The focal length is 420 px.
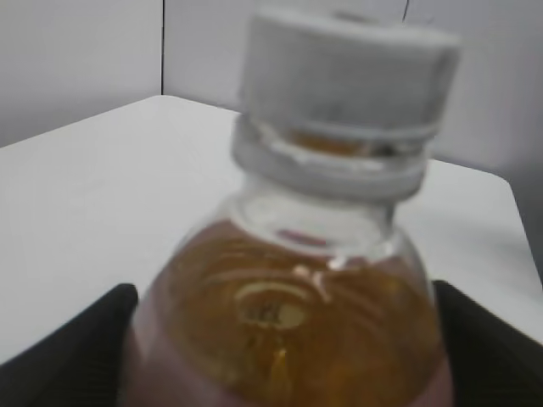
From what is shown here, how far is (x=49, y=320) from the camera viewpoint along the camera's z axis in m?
0.26

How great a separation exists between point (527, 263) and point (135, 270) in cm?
34.7

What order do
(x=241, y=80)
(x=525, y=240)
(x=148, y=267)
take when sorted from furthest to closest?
(x=241, y=80), (x=525, y=240), (x=148, y=267)

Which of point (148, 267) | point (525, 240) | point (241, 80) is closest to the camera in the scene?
point (148, 267)

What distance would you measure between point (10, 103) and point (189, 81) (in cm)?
27.5

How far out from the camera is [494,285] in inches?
13.94

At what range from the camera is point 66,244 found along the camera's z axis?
0.32m

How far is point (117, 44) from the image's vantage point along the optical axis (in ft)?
2.01

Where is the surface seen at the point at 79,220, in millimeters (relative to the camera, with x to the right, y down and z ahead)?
(-161, 26, 353)

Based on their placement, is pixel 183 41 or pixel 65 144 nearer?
pixel 65 144

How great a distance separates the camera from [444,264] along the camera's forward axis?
0.37m

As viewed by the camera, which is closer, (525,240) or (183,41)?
(525,240)

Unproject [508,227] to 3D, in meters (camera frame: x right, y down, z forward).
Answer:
(0.251, 0.040, 0.446)

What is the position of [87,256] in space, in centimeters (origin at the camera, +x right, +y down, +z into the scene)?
(-13.7, 5.0, 31.4)

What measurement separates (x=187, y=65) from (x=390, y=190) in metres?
0.40

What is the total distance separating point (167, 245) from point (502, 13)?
47.9cm

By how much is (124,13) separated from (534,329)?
24.05 inches

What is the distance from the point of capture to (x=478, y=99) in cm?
55.9

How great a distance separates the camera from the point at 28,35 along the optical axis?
0.49m

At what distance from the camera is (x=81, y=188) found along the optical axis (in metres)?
0.40

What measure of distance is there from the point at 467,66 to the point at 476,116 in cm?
6.8

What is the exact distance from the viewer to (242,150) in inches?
20.56

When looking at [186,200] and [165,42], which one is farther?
[165,42]
